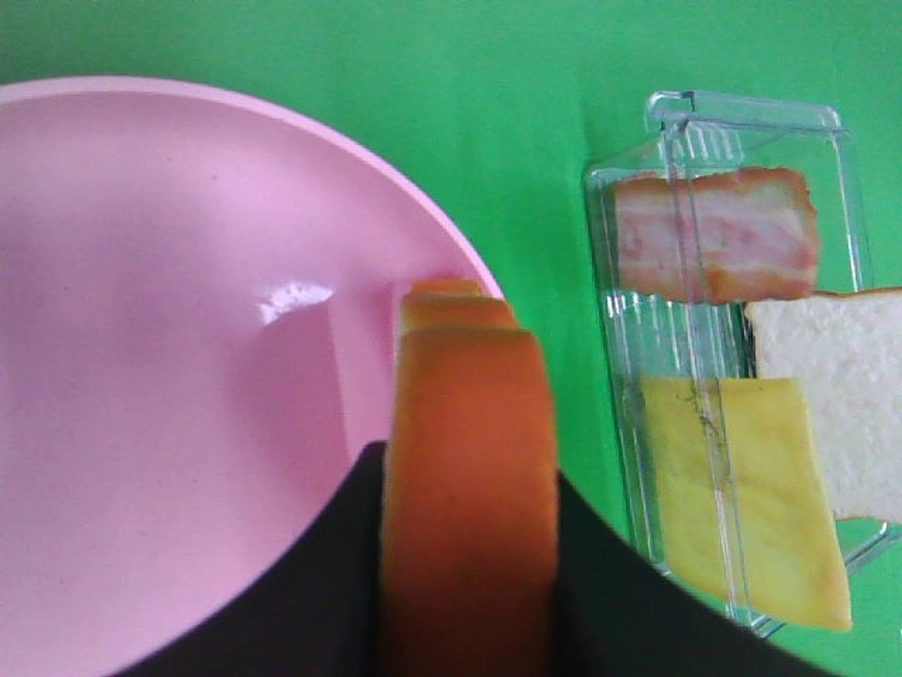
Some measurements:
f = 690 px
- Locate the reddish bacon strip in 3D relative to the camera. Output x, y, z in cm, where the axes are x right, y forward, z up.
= 9.9, 22.3, 2.1
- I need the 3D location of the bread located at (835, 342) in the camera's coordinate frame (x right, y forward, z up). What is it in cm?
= 17.3, 31.4, -1.6
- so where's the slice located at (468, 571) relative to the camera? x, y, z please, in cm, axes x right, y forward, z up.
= 0.2, 7.6, -2.9
